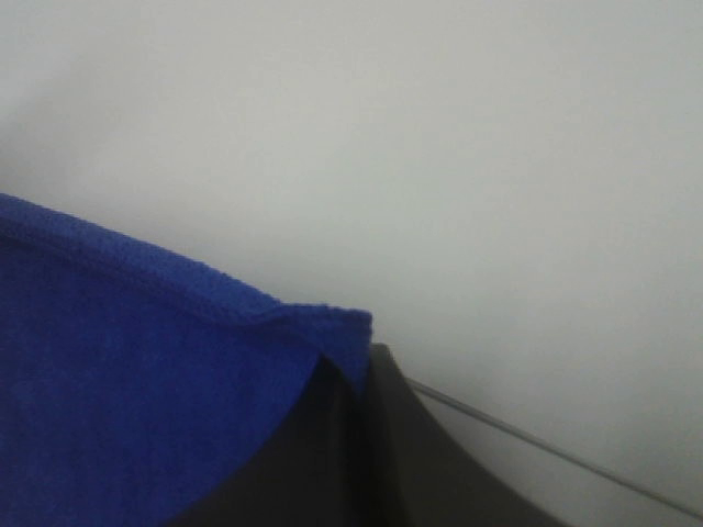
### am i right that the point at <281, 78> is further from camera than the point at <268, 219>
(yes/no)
Yes.

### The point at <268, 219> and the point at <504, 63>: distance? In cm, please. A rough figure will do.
~15 cm.

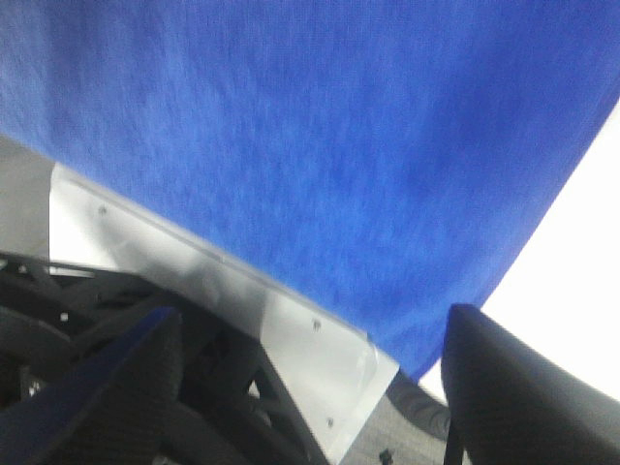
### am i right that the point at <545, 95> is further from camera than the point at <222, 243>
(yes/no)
No.

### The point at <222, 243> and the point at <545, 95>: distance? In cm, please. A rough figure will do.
~19 cm.

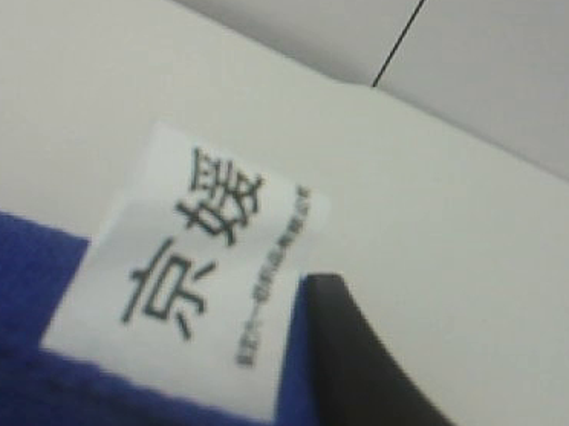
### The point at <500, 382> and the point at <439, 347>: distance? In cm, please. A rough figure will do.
~6 cm.

